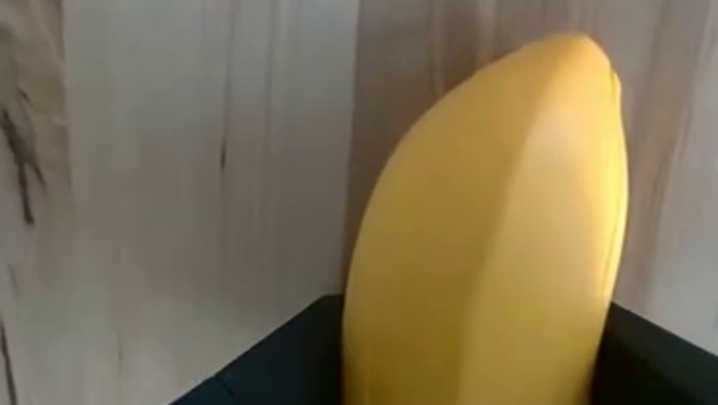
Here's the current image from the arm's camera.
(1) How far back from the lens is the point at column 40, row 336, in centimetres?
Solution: 11.0 centimeters.
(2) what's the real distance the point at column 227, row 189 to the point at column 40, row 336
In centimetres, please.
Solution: 4.1 centimeters.
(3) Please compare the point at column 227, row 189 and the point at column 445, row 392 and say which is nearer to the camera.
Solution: The point at column 445, row 392.
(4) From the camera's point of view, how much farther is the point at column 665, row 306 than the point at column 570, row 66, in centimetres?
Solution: 2.4 centimeters.
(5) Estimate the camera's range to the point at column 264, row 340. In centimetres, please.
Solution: 8.7 centimeters.
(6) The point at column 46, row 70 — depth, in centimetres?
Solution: 9.8 centimeters.
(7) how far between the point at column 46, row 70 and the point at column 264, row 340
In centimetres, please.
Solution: 5.2 centimeters.
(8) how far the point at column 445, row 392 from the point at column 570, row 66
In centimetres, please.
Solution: 4.5 centimeters.
